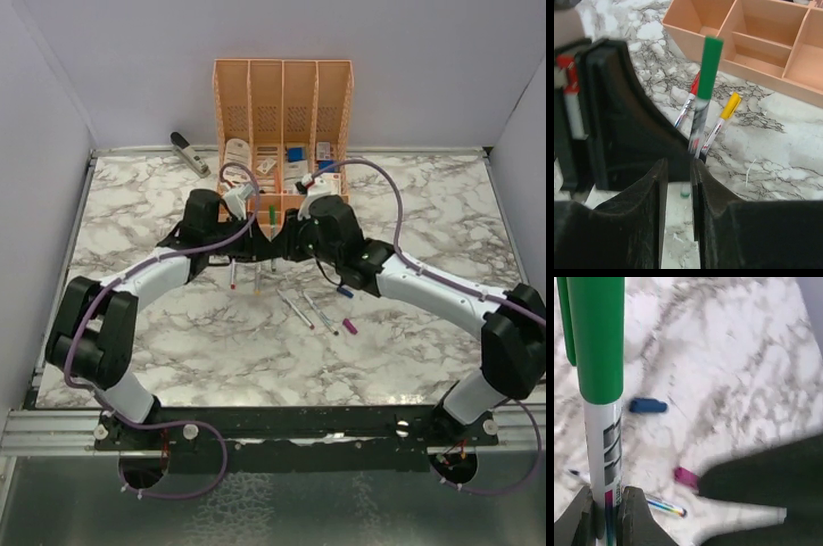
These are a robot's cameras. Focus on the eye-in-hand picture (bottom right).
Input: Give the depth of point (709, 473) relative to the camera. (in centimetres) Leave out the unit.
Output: 12
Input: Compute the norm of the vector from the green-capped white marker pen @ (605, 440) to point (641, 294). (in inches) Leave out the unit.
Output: 11
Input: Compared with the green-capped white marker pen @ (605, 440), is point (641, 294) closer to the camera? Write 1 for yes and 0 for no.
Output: 0
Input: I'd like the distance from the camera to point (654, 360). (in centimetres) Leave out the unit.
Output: 36
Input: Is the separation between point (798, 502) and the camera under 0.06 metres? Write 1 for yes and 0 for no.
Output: 0
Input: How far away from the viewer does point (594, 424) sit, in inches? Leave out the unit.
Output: 4
